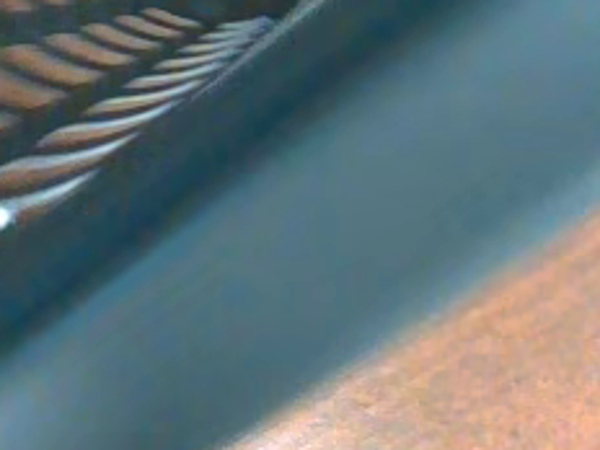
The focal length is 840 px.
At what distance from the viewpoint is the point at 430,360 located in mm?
347

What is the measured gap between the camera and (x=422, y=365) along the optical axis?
34.8 centimetres

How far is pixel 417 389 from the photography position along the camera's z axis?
351 mm

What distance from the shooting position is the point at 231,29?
304 millimetres

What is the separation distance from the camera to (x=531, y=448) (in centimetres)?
35.0

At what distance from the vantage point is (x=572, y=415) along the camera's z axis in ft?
1.129

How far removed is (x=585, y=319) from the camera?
1.094 ft
